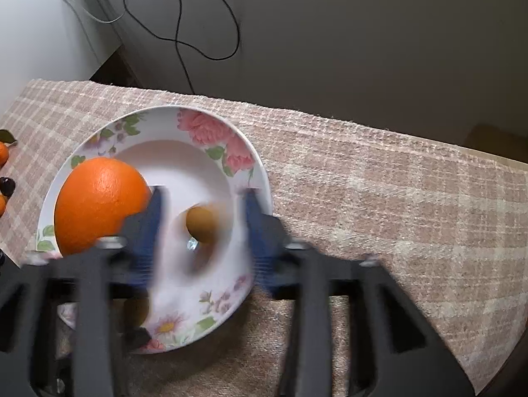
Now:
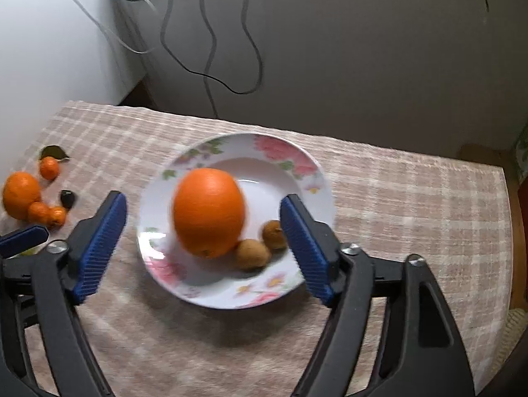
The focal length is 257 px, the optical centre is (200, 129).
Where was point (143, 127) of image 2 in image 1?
[83, 103]
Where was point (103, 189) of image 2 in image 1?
[36, 175]
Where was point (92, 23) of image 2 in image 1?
out of view
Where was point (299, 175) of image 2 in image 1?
[230, 169]
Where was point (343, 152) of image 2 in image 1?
[314, 132]
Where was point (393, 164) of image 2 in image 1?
[389, 153]
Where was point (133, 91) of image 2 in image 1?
[105, 63]
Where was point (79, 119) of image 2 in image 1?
[34, 98]
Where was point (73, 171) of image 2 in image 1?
[18, 155]
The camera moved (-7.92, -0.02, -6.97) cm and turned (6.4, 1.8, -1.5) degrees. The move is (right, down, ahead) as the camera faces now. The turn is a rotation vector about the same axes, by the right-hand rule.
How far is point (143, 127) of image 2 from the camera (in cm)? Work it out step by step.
Match in image 1: (83, 103)
Lens distortion: too large to triangulate
Depth by eye ≈ 38.3 cm
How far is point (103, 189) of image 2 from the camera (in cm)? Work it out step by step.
Match in image 1: (36, 175)
Lens distortion: too large to triangulate
Depth by eye ≈ 31.5 cm
